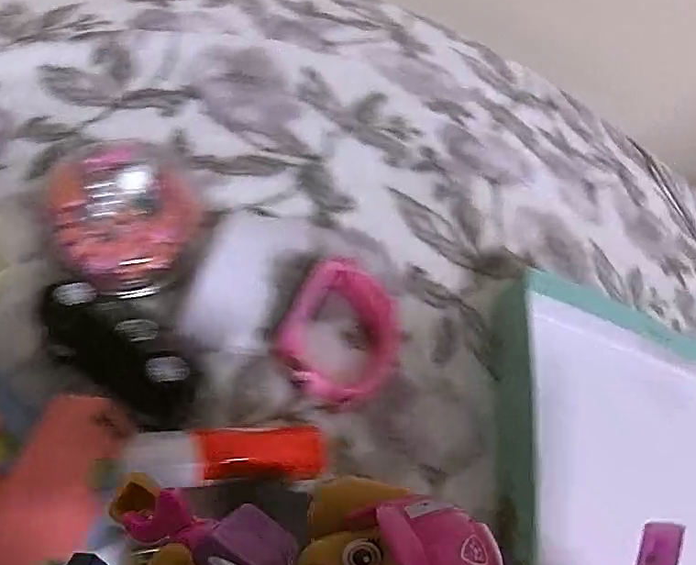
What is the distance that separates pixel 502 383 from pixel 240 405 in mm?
126

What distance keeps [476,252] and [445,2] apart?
0.852 ft

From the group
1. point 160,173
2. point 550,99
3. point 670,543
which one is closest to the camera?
point 670,543

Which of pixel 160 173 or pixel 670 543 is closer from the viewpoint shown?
pixel 670 543

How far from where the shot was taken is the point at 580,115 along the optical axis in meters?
0.453

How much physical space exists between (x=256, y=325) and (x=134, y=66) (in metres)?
0.183

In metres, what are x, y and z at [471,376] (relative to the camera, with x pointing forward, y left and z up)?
(0.265, -0.060, -0.043)

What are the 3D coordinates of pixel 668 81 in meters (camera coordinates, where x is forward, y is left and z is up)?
(0.446, -0.299, 0.205)

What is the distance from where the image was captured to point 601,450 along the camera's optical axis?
0.271m

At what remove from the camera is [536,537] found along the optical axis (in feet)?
0.644

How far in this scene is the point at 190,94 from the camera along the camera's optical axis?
29.7 centimetres

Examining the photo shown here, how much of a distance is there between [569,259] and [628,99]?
0.804 ft

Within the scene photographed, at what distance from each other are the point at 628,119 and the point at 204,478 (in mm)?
507

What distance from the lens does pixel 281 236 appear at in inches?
10.47

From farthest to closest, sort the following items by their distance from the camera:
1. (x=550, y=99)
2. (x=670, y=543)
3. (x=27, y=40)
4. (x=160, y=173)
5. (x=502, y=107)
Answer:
(x=550, y=99), (x=502, y=107), (x=27, y=40), (x=160, y=173), (x=670, y=543)

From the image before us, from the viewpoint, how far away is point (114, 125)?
269 millimetres

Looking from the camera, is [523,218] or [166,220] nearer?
[166,220]

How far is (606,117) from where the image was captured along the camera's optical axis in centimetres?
48.9

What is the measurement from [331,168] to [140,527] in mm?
227

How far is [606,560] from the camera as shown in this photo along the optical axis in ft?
0.782

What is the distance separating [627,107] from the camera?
479mm

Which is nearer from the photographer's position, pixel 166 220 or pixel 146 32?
pixel 166 220

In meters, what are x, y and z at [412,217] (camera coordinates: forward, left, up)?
(0.303, -0.035, 0.035)
